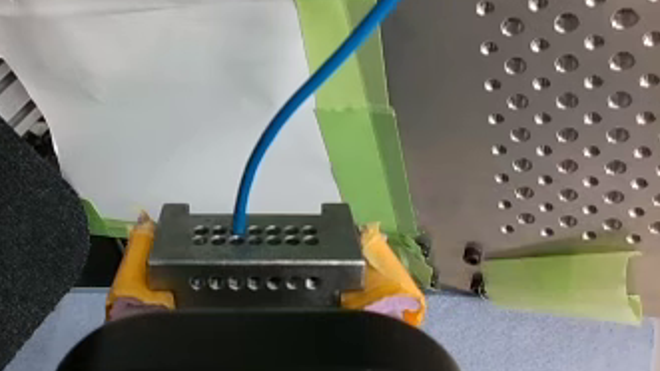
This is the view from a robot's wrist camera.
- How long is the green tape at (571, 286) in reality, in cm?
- 7.4 cm.
